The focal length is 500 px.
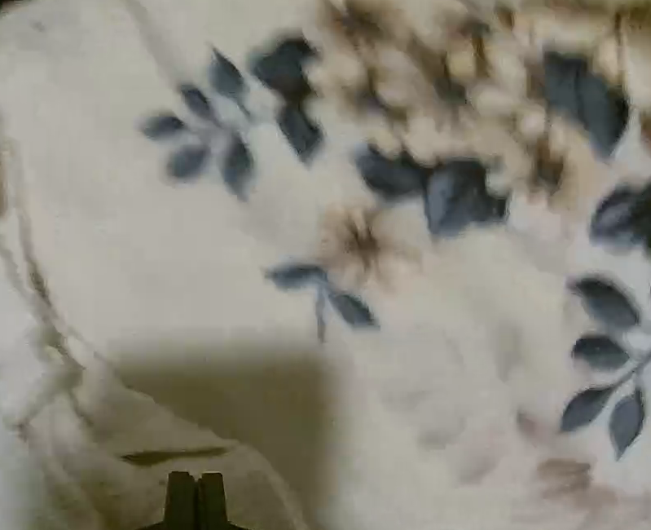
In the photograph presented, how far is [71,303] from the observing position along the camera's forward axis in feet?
0.499

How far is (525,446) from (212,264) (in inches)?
4.27

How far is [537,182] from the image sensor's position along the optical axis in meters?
0.145

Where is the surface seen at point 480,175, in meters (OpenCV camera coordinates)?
(0.047, -0.028, 0.146)

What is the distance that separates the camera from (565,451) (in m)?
0.133

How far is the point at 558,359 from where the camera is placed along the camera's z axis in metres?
0.136

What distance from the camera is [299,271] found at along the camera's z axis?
147mm

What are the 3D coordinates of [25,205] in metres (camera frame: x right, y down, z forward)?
(-0.105, -0.025, 0.157)

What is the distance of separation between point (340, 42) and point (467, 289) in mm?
85

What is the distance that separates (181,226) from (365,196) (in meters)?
0.057

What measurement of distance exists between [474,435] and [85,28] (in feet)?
0.632

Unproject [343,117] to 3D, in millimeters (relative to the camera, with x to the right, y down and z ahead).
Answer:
(7, -45, 151)

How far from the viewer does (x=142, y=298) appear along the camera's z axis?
0.493 ft

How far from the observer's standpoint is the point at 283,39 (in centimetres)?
15.5

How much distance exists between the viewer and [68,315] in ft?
0.497

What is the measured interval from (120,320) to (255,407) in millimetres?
51

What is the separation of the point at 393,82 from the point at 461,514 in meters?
0.130

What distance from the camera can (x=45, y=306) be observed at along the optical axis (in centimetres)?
15.2
